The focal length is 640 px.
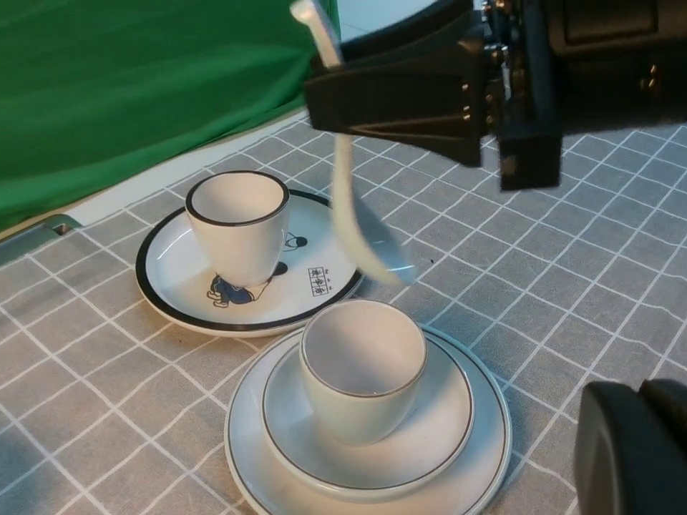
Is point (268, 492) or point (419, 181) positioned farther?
point (419, 181)

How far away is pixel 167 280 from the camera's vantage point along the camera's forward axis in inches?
21.12

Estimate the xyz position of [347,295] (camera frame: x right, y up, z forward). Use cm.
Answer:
(0.3, -3.0, 51.0)

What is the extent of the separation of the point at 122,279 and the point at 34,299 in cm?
6.7

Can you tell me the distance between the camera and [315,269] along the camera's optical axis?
55.7cm

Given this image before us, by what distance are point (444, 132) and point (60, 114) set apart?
1.574ft

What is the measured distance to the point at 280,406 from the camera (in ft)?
1.317

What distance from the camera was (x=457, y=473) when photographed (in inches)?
15.47

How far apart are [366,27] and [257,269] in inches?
25.70

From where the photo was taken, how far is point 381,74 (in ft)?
0.795

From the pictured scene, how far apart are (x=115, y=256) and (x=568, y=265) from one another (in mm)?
399

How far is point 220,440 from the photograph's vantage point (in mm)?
427

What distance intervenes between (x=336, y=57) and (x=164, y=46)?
18.44 inches

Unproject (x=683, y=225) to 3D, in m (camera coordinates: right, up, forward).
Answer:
(0.330, 0.031, 0.612)

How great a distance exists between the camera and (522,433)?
1.403ft

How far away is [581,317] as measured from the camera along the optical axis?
0.515m

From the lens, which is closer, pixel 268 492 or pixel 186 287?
pixel 268 492

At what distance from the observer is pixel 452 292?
54.0 cm

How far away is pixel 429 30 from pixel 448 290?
0.316 meters

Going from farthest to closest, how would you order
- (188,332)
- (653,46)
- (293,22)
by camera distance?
(293,22) > (188,332) > (653,46)

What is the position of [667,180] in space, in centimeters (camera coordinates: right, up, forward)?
(34.5, 8.2, 67.5)

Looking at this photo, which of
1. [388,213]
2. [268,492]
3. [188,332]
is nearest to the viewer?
[268,492]

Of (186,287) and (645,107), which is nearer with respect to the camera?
(645,107)
